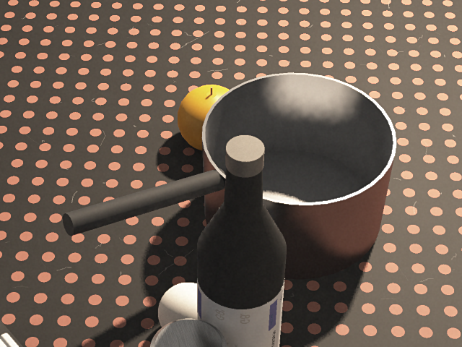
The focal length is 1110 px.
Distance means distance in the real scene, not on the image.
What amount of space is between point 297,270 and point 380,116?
0.186m

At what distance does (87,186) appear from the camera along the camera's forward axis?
125.1 cm

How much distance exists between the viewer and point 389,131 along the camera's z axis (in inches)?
45.77

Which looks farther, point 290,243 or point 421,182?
point 421,182

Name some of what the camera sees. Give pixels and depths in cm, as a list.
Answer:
- pot (302, 164): 127.6 cm

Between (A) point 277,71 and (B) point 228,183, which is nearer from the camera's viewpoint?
(B) point 228,183

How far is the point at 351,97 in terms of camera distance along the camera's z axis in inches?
47.66

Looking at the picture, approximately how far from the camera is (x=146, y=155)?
128.8 centimetres

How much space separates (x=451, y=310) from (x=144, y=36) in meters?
0.558

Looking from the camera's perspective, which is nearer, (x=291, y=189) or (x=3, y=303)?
(x=3, y=303)

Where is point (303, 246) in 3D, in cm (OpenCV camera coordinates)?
(7.3, 7.4, 112.2)

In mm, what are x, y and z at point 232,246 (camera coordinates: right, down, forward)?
(1, 59, 905)

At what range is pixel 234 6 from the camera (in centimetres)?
149.6

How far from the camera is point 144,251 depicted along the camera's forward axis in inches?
46.57

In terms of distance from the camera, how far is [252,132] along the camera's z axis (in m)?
1.258

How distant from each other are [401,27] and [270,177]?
0.339 meters

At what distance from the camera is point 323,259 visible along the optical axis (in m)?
1.142

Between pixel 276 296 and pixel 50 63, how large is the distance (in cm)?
57.9
